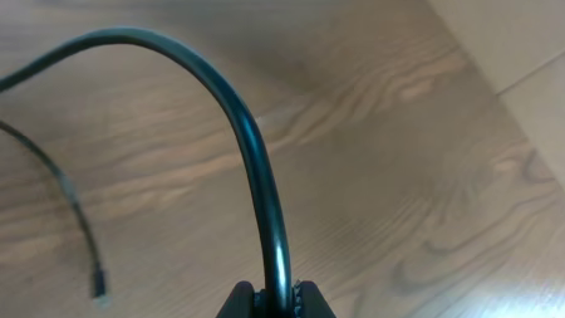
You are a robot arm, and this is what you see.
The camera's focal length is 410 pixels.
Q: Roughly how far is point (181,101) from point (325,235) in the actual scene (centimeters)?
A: roughly 21.7 cm
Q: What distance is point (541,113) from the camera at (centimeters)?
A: roughly 74.9 cm
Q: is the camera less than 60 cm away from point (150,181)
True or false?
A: true
